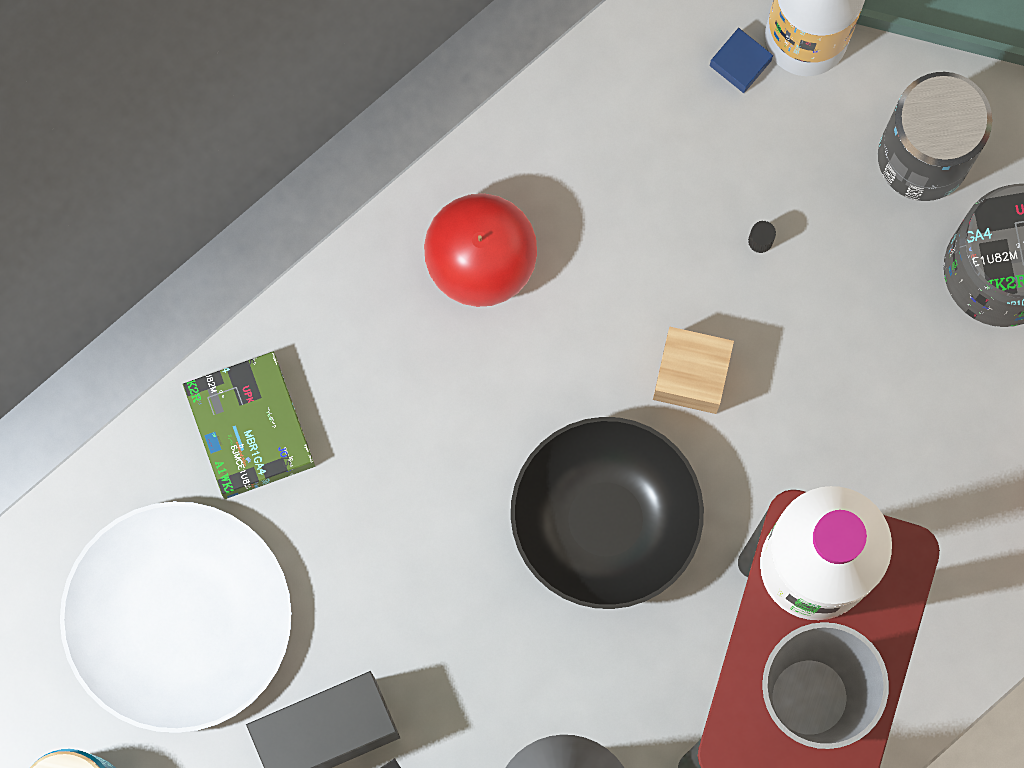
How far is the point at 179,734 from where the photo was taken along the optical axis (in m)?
2.379

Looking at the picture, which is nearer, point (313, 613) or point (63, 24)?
point (63, 24)

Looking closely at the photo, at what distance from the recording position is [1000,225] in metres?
2.318

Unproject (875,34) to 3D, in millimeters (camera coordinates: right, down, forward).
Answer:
(261, -251, 2455)

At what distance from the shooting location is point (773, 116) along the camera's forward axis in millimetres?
2446

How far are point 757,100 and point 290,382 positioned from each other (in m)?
0.389

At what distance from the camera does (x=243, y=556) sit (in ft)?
7.820

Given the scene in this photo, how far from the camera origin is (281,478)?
240.3cm

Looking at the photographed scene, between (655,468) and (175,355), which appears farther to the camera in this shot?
(175,355)

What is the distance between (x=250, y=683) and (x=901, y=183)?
0.573 metres

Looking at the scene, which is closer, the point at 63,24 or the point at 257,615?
the point at 63,24

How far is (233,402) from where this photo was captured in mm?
2387

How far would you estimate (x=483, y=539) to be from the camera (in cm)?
240.0

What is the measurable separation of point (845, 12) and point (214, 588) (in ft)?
1.936

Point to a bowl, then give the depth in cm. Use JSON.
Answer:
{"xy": [175, 617], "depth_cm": 238.8}

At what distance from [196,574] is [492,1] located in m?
0.860

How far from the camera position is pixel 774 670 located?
204.0 cm

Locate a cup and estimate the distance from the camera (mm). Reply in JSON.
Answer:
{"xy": [825, 685], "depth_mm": 2098}

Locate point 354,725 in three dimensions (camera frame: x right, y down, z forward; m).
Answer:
(-0.106, 0.229, 2.298)
